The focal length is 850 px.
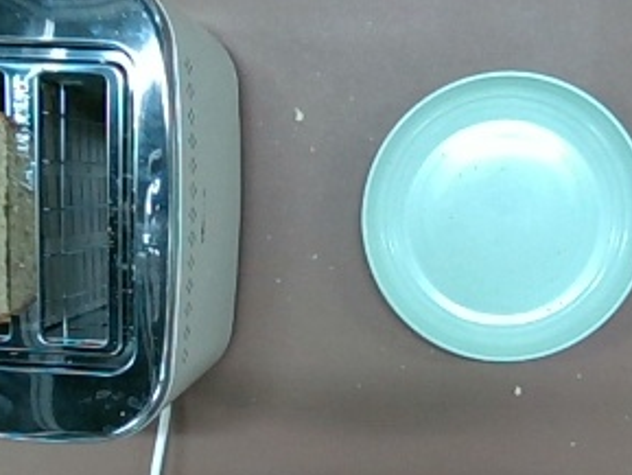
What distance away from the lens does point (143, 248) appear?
0.446 meters

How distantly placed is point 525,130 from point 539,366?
170 millimetres

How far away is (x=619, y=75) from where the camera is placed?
58.8cm

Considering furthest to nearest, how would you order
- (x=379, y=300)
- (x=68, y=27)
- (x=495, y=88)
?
(x=379, y=300) > (x=495, y=88) > (x=68, y=27)

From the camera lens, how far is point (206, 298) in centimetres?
52.4

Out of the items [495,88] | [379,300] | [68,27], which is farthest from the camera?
[379,300]

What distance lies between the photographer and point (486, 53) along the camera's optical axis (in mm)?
598

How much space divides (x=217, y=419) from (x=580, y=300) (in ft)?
0.922

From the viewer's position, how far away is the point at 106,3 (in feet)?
1.435

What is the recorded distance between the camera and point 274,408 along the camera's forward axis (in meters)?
0.630

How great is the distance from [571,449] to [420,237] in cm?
19.5

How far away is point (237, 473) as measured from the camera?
0.636 metres

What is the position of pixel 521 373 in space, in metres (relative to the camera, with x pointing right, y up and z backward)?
(0.151, -0.100, -0.608)

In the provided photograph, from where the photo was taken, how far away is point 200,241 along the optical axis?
50.1 centimetres

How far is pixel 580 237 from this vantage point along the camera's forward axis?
589 millimetres

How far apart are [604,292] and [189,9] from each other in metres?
0.352

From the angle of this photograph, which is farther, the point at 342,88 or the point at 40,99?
the point at 342,88

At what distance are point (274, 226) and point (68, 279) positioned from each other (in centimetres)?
18.7

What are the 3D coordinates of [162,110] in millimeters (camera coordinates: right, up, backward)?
(-76, 63, -441)

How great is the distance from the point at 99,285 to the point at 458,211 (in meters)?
0.256

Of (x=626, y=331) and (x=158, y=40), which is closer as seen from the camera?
(x=158, y=40)

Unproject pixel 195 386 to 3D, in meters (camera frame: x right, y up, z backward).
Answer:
(-0.089, -0.112, -0.636)

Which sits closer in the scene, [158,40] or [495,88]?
[158,40]
